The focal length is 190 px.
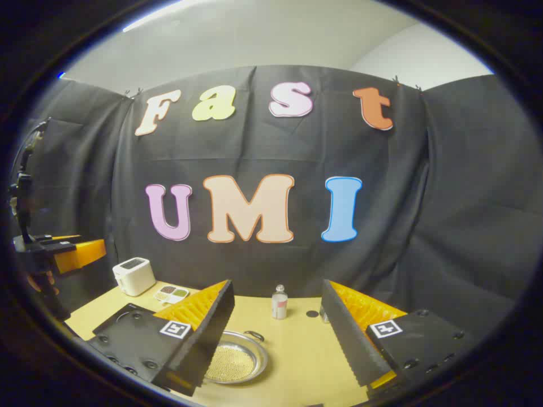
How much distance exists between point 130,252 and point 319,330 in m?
1.074

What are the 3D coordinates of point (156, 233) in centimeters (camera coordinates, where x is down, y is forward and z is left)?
(16.4, 77.0, 58.1)

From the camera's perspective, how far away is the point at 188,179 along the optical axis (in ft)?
2.381

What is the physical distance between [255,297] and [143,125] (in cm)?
116.7

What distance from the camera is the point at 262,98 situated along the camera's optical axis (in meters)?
0.674

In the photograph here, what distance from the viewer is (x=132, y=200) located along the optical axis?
0.761 m

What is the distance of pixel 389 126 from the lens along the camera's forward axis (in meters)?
0.664

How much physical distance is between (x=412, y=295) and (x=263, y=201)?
889mm

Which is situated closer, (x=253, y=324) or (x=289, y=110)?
(x=253, y=324)

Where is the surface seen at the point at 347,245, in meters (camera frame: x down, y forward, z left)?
(0.213, 0.740, -0.339)

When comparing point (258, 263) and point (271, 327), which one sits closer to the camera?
point (271, 327)

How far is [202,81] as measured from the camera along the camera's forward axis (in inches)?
26.31

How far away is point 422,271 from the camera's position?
565 mm

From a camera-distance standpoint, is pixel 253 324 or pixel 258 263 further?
pixel 258 263

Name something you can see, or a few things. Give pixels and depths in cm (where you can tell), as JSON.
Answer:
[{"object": "pot", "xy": [237, 359]}, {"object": "small bottle", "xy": [280, 303], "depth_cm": 58.3}, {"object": "small loop handle", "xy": [254, 334], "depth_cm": 49.7}, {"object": "white toaster", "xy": [134, 276], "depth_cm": 61.7}, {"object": "small divided dish", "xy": [172, 292], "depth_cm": 71.0}, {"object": "yellow table", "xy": [301, 350]}]

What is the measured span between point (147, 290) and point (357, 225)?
1.123 metres

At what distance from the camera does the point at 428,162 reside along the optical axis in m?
0.646

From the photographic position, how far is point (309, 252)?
0.746 m
